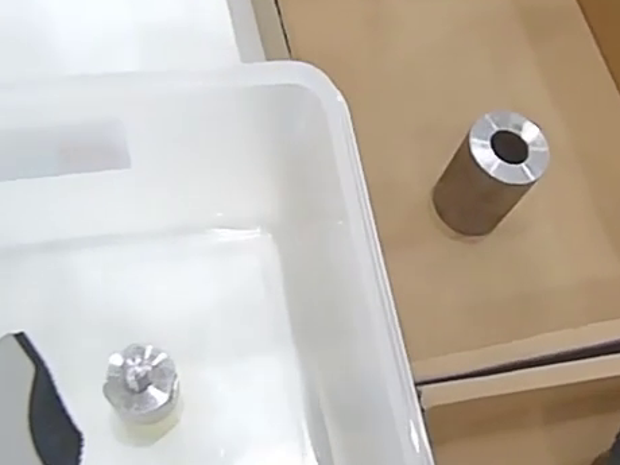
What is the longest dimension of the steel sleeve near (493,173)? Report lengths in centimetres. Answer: My estimate is 6.2 cm.
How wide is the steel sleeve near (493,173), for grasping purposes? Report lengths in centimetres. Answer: Somewhere near 3.5 cm.
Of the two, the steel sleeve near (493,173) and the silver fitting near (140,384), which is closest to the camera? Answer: The silver fitting, I think.
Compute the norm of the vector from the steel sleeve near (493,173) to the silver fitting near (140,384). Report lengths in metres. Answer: 0.165 m or so.
